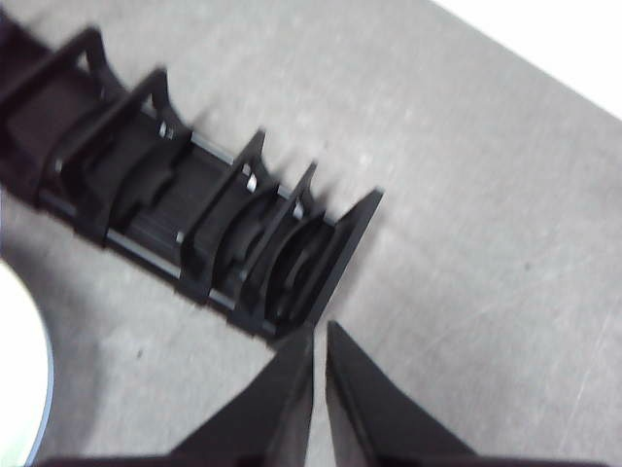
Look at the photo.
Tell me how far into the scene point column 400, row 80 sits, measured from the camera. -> 48.2 centimeters.
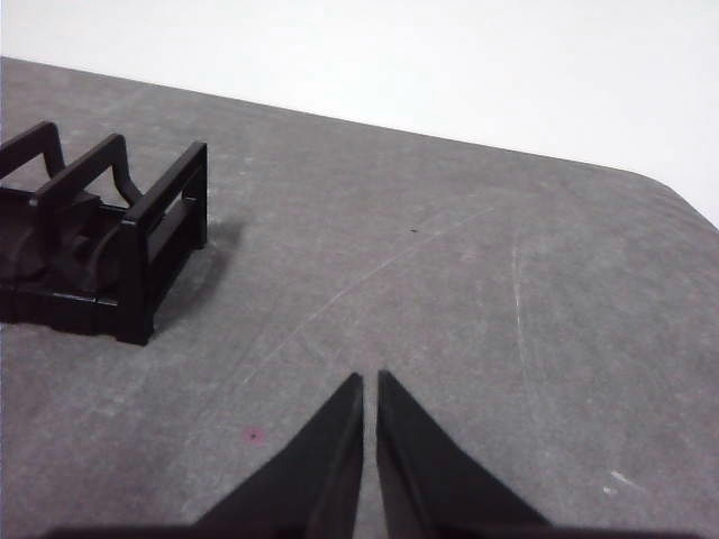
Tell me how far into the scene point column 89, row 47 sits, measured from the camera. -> 65.4 centimeters.
